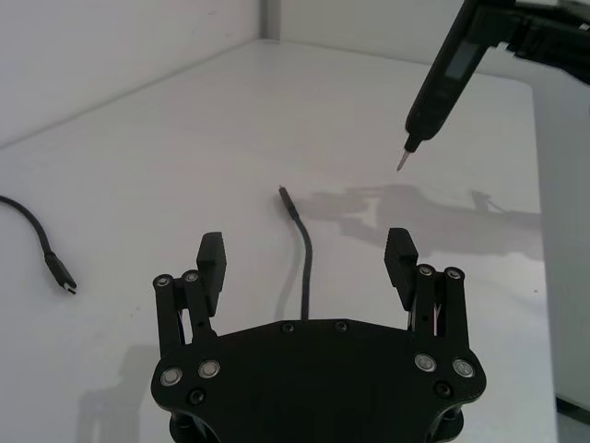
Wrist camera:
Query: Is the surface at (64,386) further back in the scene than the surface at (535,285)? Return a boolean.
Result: False
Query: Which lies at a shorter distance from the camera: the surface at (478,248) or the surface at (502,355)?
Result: The surface at (502,355)
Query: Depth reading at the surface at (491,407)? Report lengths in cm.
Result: Approx. 20.2 cm
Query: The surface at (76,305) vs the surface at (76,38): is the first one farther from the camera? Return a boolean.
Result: False
